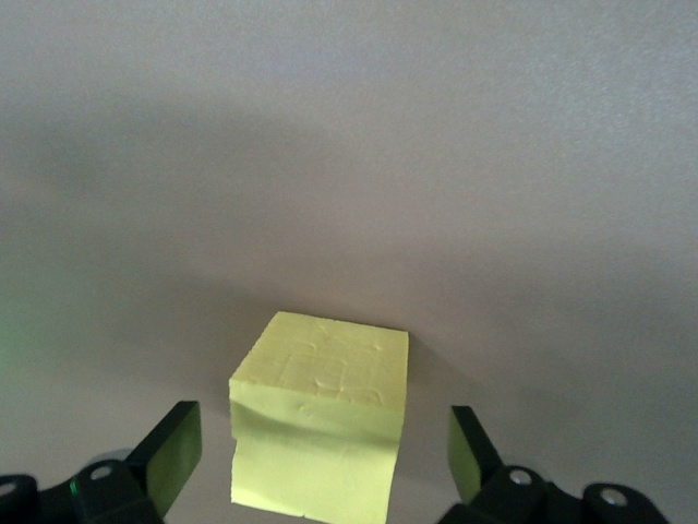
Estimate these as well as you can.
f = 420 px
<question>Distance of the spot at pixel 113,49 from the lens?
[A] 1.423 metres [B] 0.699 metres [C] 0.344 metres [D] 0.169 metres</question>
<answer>[D]</answer>
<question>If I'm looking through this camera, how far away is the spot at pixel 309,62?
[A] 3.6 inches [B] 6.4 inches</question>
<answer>[B]</answer>
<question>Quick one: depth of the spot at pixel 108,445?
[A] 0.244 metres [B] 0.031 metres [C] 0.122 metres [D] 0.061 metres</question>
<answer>[A]</answer>
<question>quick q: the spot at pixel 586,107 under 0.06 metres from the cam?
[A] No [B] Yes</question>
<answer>[A]</answer>
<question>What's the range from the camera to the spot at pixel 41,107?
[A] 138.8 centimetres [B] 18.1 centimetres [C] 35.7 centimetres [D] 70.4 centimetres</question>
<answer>[B]</answer>
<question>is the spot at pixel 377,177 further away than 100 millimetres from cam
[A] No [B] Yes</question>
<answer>[B]</answer>
